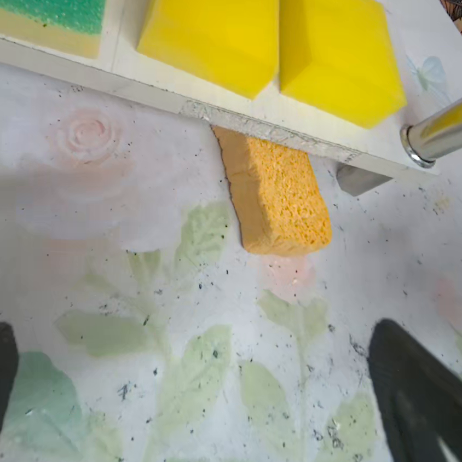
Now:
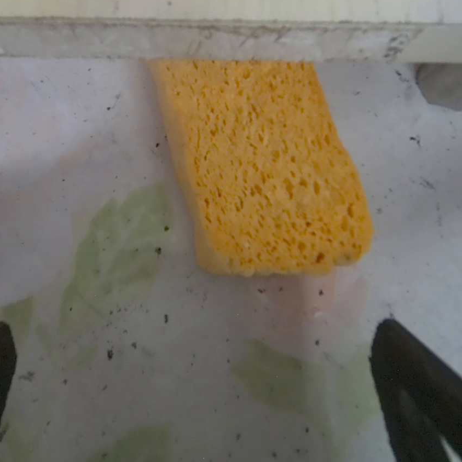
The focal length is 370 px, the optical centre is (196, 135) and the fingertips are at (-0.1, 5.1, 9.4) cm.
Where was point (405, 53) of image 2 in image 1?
[352, 161]
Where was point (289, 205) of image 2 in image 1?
[299, 217]
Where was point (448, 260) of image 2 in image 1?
[348, 265]
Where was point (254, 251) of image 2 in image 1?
[288, 233]
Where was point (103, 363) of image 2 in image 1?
[197, 290]
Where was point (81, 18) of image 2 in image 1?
[253, 117]
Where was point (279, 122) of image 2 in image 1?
[295, 180]
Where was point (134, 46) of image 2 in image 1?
[262, 132]
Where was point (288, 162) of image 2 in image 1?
[299, 198]
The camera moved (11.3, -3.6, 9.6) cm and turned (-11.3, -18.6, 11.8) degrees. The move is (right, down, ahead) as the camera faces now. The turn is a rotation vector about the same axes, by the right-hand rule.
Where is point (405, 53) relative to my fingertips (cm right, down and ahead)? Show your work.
Match in image 1: (352, 161)
Lens distortion: small
Corrected for the turn = (352, 161) rotated by (11.3, 18.6, -11.8) degrees = (521, 30)
Parallax in x = 521 - 405 = 116 px
Pixels from centre = 521 - 196 = 325 px
Depth = (focal length · move right - pixels from centre · move ahead) / parallax = (370 · 11.3 - 325 · 9.6) / 116 = (4181 - 3120) / 116 = 1061 / 116 = 9.1 cm
Right of the camera = (x - centre x) · depth / focal length = (405 - 196) · 9.1 / 370 = 5.1 cm
Down from the camera = (y - centre y) · depth / focal length = (53 - 135) · 9.1 / 370 = -2.0 cm
From the fingertips = (right, down, depth) - fingertips = (5.1, -2.0, 9.1) - (-0.1, 5.1, 9.4) = (5.2, -7.1, -0.3) cm
Between the fingers? no
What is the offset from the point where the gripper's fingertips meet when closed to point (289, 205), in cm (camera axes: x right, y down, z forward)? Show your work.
Match in image 1: (299, 217)
Lens distortion: small
Corrected for the turn = (299, 217) rotated by (11.3, 18.6, -11.8) degrees = (453, 110)
Parallax in x = 453 - 289 = 164 px
Pixels from centre = 453 - 196 = 257 px
Depth = (focal length · move right - pixels from centre · move ahead) / parallax = (370 · 11.3 - 257 · 9.6) / 164 = (4181 - 2467.2) / 164 = 1713.8 / 164 = 10.4 cm
Right of the camera = (x - centre x) · depth / focal length = (289 - 196) · 10.4 / 370 = 2.6 cm
Down from the camera = (y - centre y) · depth / focal length = (205 - 135) · 10.4 / 370 = 2.0 cm
From the fingertips = (right, down, depth) - fingertips = (2.6, 2.0, 10.4) - (-0.1, 5.1, 9.4) = (2.7, -3.1, 1.0) cm
Between the fingers? no
